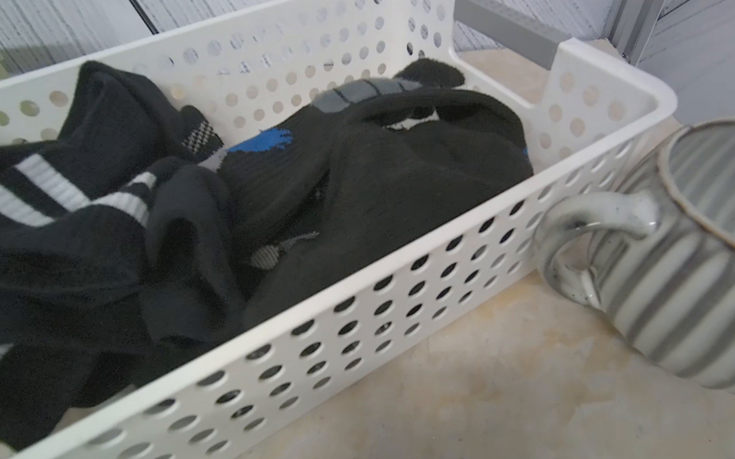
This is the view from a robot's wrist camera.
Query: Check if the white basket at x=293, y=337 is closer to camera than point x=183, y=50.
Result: yes
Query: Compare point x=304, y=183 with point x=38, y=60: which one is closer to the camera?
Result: point x=304, y=183
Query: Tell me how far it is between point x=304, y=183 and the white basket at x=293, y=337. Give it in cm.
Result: approximately 7.5 cm
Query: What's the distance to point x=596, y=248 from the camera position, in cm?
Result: approximately 15.5 cm
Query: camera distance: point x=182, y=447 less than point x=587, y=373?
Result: yes
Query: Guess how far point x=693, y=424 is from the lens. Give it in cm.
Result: approximately 15.2 cm
